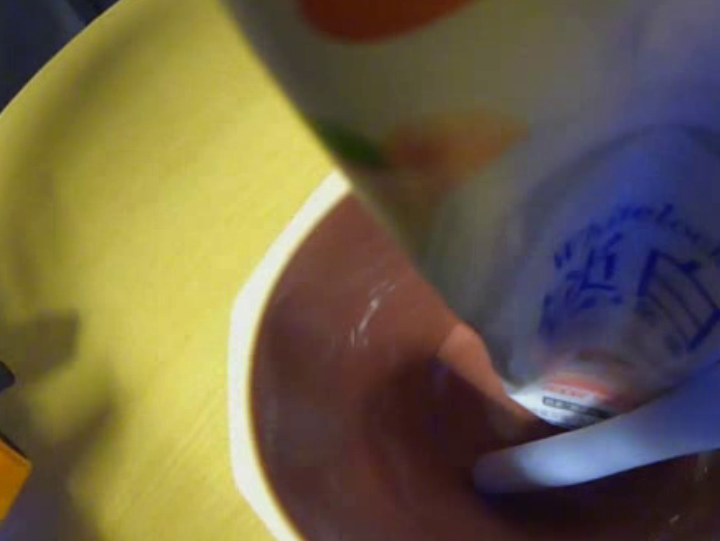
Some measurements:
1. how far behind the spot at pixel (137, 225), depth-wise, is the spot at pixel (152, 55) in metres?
approx. 0.07 m
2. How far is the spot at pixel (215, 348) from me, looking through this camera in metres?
approx. 0.23 m
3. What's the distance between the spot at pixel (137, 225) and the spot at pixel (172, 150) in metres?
approx. 0.05 m
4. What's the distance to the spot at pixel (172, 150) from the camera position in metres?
approx. 0.29 m
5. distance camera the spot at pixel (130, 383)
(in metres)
approx. 0.24 m
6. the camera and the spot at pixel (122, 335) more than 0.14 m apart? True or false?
true
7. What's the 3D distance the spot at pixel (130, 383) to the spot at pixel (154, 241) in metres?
approx. 0.08 m
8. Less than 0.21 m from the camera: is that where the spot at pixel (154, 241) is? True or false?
false
